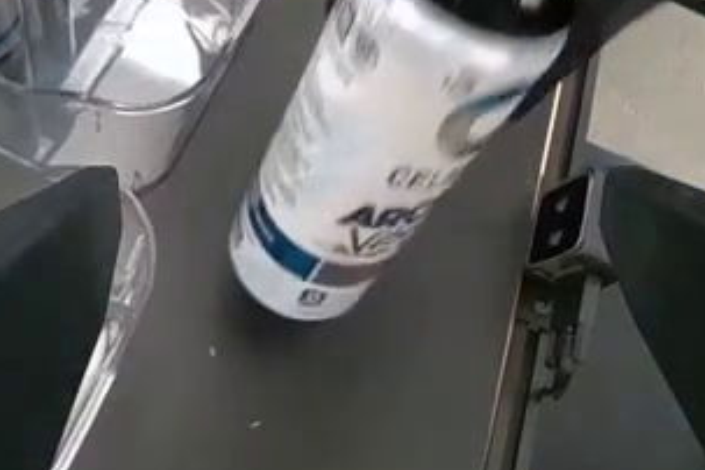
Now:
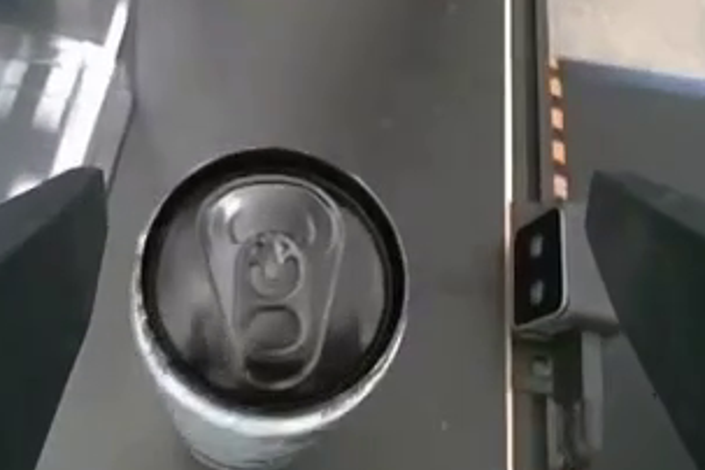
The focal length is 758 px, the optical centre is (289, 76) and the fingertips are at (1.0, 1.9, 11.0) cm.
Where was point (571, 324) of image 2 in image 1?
[578, 265]
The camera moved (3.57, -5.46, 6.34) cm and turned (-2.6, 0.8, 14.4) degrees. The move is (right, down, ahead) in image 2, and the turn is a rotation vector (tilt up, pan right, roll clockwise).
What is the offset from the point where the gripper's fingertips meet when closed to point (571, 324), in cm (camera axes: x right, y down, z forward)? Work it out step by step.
In image 1: (578, 265)
Lens distortion: small
Without the rotation = (578, 265) rotated by (2.6, -0.8, -14.4) degrees = (597, 153)
Parallax in y = 153 - 324 = -171 px
Pixels from centre = 153 - 76 = 77 px
Depth = (focal length * move down - pixels from centre * move ahead) / parallax = (758 * (-5.46) - 77 * 6.34) / (-171) = (-4138.68 - 488.18) / (-171) = -4626.86 / (-171) = 27.1 cm
Right of the camera = (x - centre x) * depth / focal length = (571 - 289) * 27.1 / 758 = 10.1 cm
Down from the camera = (y - centre y) * depth / focal length = (324 - 76) * 27.1 / 758 = 8.9 cm
From the fingertips = (right, down, depth) - fingertips = (10.1, 8.9, 27.1) - (1.0, 1.9, 11.0) = (9.1, 7.0, 16.1) cm
If I closed now, would that point be between the fingertips? no
